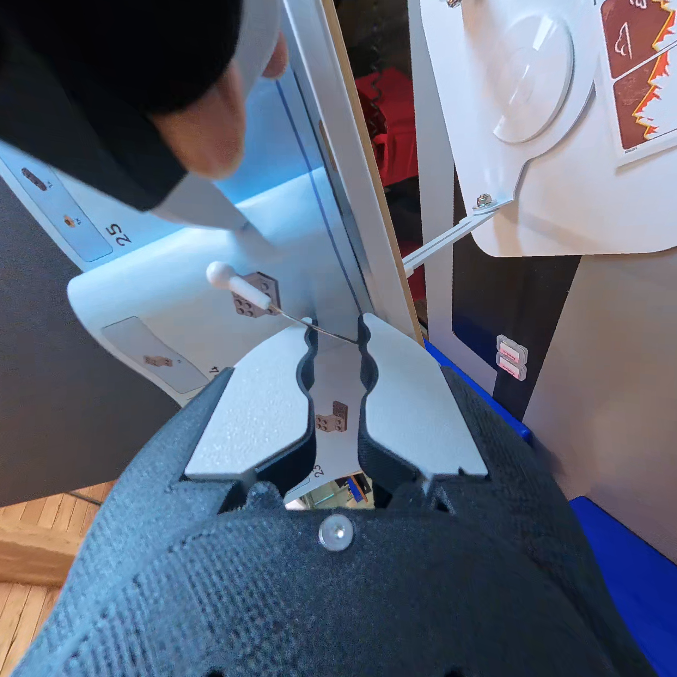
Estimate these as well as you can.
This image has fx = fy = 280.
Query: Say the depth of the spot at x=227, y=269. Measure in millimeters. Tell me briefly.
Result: The z-distance from the camera to the spot at x=227, y=269 is 114 millimeters.
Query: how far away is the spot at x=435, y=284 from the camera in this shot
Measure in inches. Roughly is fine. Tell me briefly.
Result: In camera coordinates, the spot at x=435, y=284 has a depth of 16 inches.
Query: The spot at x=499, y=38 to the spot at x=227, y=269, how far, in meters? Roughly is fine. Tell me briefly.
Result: A string stretched from the spot at x=499, y=38 to the spot at x=227, y=269 would measure 0.23 meters.
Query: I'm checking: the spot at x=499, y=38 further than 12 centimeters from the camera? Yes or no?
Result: Yes.
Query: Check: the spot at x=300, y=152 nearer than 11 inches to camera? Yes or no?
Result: Yes.
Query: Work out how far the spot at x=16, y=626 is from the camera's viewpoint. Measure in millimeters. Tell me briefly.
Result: The z-distance from the camera to the spot at x=16, y=626 is 1845 millimeters.
